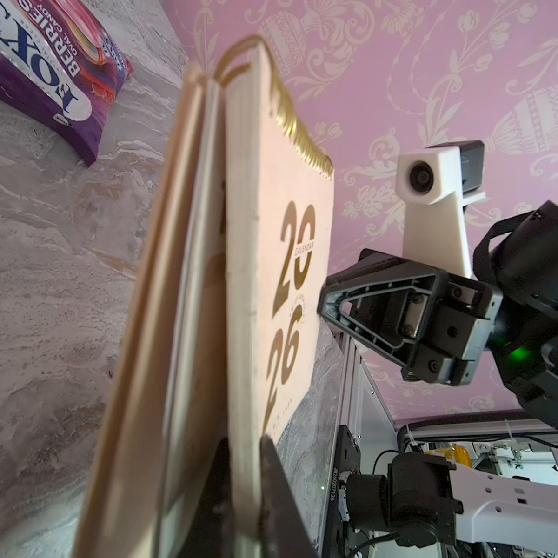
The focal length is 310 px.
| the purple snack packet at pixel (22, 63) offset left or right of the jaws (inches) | left 6 |
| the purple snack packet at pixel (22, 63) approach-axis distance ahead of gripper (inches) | 8 |
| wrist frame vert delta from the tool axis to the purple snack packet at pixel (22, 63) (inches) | up 4 |
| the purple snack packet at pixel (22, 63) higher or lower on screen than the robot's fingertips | higher |
